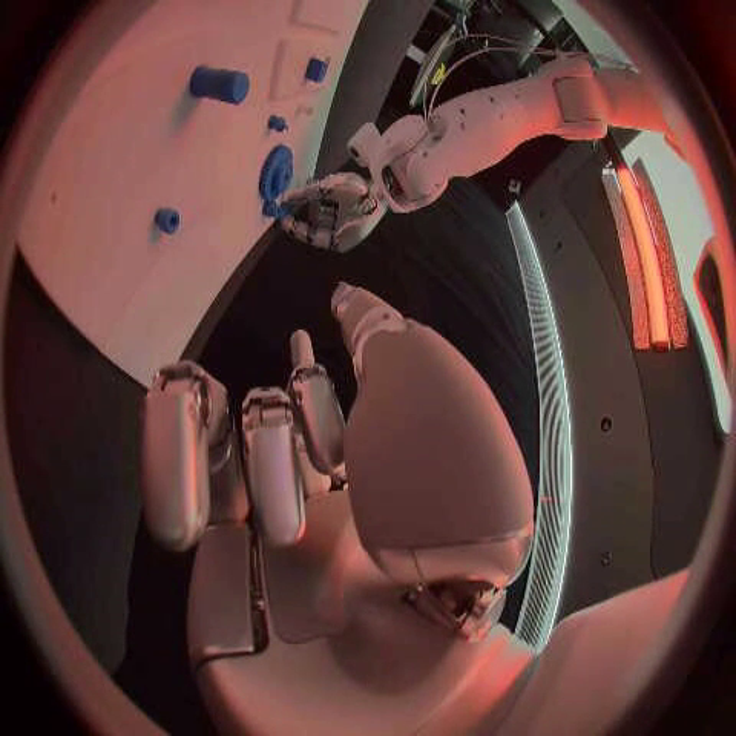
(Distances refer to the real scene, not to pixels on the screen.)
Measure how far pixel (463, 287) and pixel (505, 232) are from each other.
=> about 1.40 metres
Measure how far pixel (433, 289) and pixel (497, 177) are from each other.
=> about 2.19 metres
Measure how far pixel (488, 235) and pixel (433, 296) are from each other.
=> about 1.13 metres
